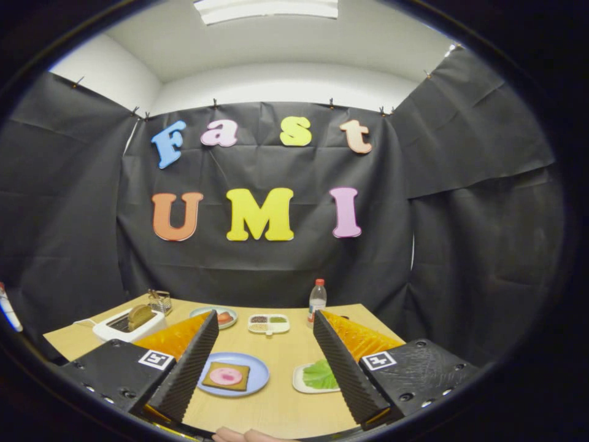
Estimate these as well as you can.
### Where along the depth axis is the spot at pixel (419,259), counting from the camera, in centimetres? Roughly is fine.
Roughly 96cm.

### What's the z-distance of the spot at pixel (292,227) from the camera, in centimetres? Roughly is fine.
103cm, roughly.

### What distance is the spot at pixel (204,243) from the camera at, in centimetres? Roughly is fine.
Depth: 96cm.

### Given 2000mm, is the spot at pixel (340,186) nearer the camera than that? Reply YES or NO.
YES

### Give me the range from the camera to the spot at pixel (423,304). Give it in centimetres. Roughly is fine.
About 85cm from the camera.

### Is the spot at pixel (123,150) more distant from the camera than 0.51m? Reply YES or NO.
YES

